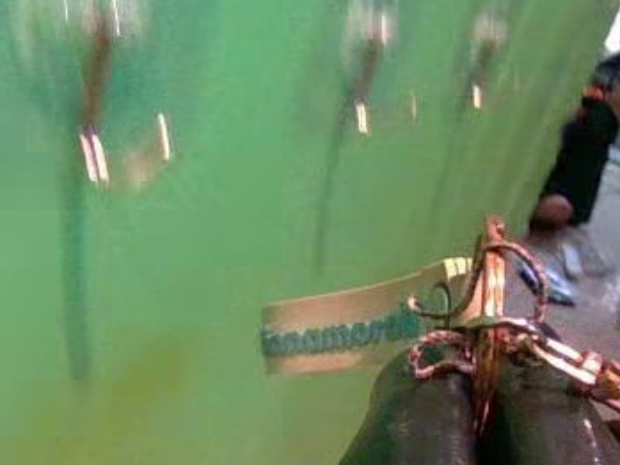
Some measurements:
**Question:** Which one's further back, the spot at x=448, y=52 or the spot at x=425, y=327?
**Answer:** spot at x=448, y=52

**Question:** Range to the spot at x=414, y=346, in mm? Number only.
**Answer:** 90

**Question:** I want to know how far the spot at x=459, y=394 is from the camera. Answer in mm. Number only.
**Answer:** 80

